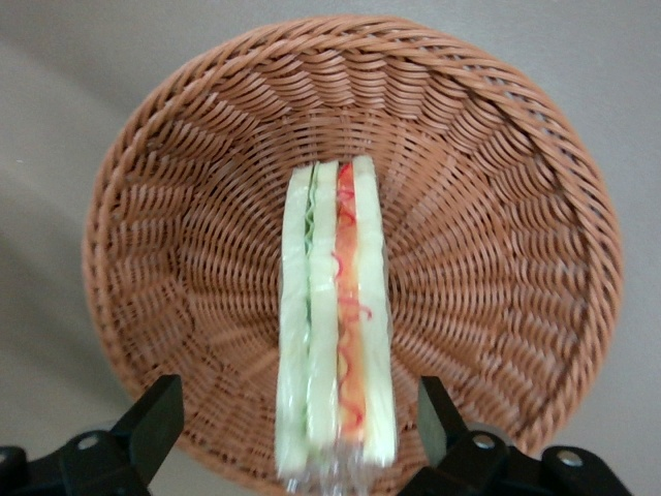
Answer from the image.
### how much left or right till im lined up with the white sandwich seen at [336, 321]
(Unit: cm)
right by 1.3cm

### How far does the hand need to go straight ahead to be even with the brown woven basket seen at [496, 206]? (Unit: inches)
3.3in

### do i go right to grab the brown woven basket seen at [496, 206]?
yes

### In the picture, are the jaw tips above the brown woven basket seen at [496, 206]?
no

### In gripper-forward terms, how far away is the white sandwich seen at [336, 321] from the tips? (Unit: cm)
1.7cm

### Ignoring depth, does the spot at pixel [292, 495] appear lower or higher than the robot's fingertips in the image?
lower

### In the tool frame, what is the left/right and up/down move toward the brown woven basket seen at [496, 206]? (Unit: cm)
right by 10.9cm and up by 6.7cm

